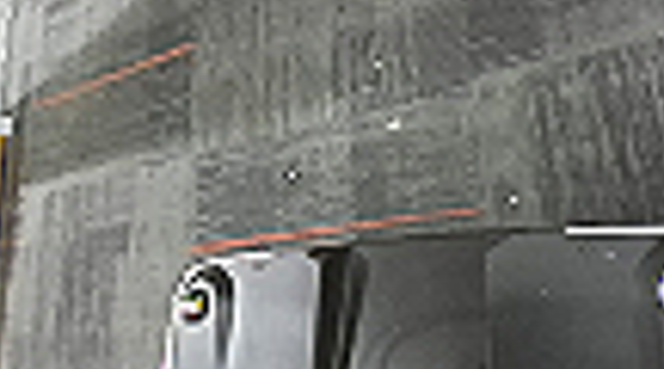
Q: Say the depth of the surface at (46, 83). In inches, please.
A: Roughly 61.3 inches from the viewpoint.
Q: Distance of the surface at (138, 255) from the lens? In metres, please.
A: I'd estimate 1.216 metres.
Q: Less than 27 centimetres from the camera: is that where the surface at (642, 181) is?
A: no
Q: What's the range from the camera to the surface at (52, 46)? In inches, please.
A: 62.0 inches.
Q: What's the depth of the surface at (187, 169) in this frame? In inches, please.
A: Around 46.0 inches.
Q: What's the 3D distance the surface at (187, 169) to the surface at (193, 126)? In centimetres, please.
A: About 9.4 centimetres.
